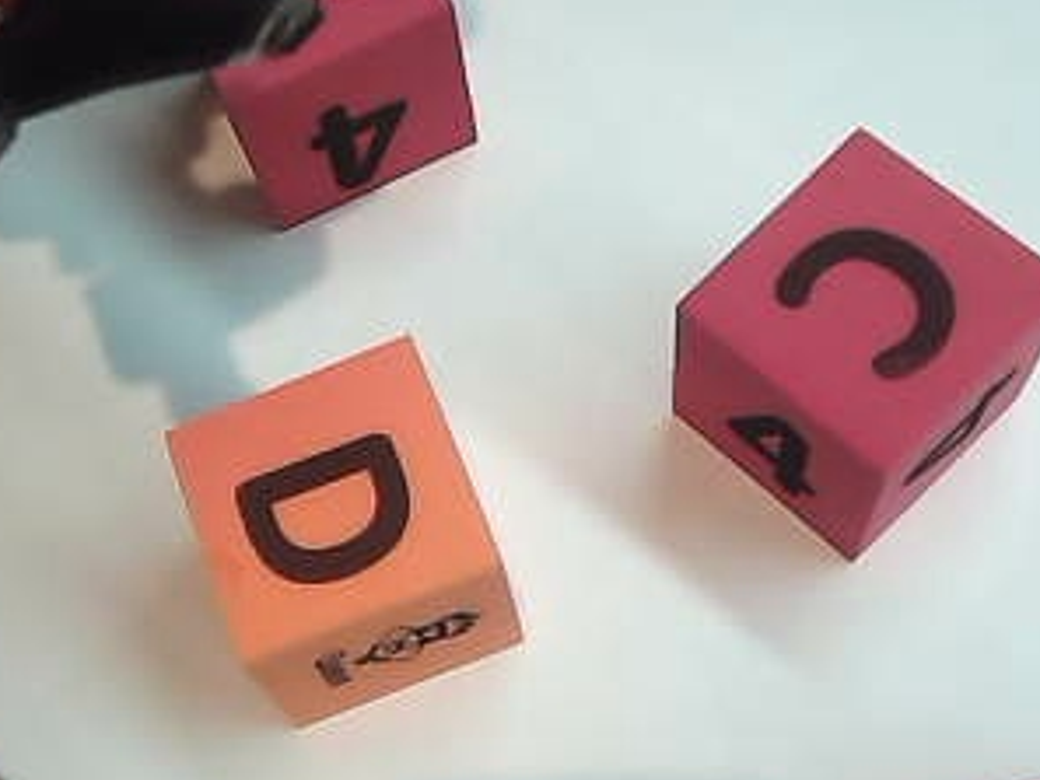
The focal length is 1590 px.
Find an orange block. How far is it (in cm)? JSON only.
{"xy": [330, 491], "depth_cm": 29.3}
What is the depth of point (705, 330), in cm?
29.5
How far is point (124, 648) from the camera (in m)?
0.342
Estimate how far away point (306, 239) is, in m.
0.369
